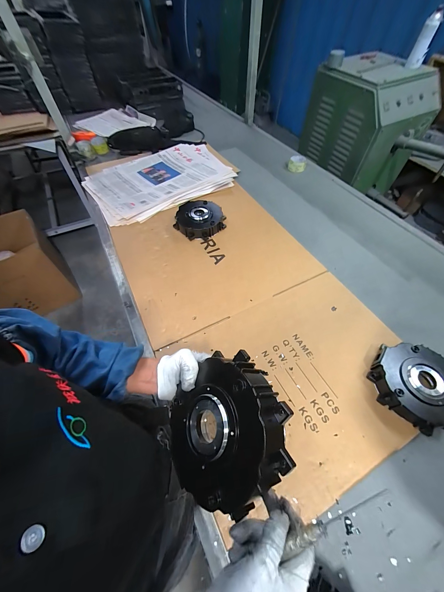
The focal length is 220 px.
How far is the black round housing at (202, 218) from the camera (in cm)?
83.8
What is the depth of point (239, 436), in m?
0.271
